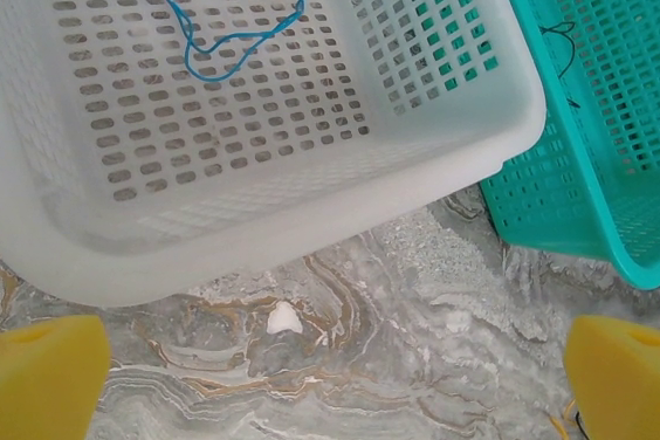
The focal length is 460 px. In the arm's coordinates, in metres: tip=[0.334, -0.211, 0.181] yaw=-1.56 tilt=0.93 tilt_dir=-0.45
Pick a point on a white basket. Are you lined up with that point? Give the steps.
White basket: pixel (129, 180)
Spot straight below the gripper: (165, 340)
Gap right in the picture: about -0.028 m
Gap up in the picture: about 0.076 m
Picture right, in the arm's axes = (cos(yaw), sin(yaw)) = (cos(-1.56), sin(-1.56)) = (0.011, -1.000)
Picture up, in the arm's axes = (-sin(yaw), cos(yaw)) = (1.000, 0.011)
Move = gap right * picture right + gap up * picture up = -0.028 * (0.011, -1.000) + 0.076 * (1.000, 0.011) = (0.076, 0.029) m
Target = tip + move = (0.334, -0.211) + (0.076, 0.029) = (0.410, -0.182) m
Length of the move = sqrt(0.076^2 + 0.029^2) = 0.081 m
Lined up (within 0.02 m)? 0.081 >= 0.02, so no
